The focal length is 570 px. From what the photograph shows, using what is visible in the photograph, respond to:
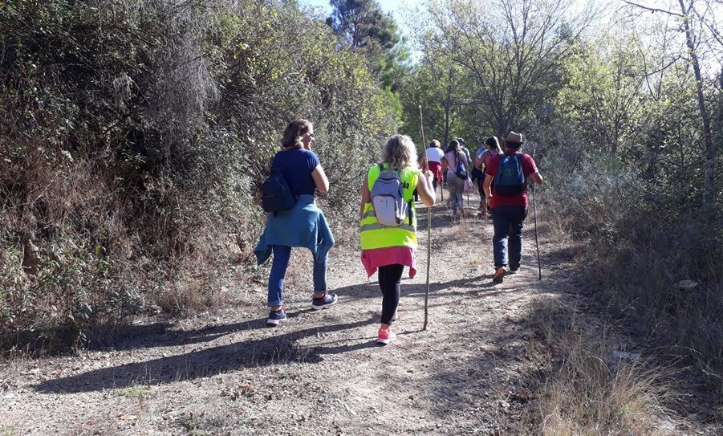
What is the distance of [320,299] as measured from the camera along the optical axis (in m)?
5.71

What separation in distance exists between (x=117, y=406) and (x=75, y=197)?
2.32 metres

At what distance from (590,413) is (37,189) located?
15.6 ft

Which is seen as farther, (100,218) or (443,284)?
(443,284)

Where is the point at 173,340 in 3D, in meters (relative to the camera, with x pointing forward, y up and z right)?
(5.00, -1.07, -1.64)

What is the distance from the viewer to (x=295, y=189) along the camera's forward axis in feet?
16.9

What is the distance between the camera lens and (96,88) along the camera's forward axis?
18.5 ft

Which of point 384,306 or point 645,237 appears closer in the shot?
point 384,306

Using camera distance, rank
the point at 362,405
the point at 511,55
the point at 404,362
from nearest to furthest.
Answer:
1. the point at 362,405
2. the point at 404,362
3. the point at 511,55

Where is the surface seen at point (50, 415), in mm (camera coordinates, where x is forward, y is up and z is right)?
(3588, -1235, -1943)

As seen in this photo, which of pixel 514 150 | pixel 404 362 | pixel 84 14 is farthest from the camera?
pixel 514 150

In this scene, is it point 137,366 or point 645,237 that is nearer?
point 137,366

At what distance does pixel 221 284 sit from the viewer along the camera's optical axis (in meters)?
6.03

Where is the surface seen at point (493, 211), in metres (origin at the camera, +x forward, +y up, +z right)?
(7.06, 0.08, 1.62)

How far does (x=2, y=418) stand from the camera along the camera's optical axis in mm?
3490

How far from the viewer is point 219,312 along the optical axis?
5.72 m

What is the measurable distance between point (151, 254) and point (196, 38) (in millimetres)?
2326

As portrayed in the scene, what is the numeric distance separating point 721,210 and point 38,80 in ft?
22.7

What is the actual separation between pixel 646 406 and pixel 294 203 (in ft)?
10.2

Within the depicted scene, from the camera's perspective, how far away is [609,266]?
696 cm

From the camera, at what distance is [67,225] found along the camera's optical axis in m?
5.16

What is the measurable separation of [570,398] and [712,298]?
2.59m

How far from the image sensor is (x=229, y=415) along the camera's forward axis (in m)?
3.55
